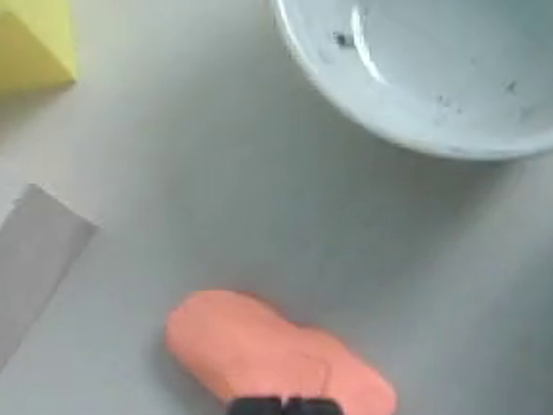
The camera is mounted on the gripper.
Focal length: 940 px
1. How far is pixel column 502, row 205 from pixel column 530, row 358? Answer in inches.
Roughly 2.0 in in a straight line.
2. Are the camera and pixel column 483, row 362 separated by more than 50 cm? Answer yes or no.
no
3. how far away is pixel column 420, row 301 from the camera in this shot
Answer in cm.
About 31.2 cm from the camera.
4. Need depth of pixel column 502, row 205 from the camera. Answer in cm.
Maybe 31.5 cm.
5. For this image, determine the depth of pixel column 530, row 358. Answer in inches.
Depth: 12.0 in.
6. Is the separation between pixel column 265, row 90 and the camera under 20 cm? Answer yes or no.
no
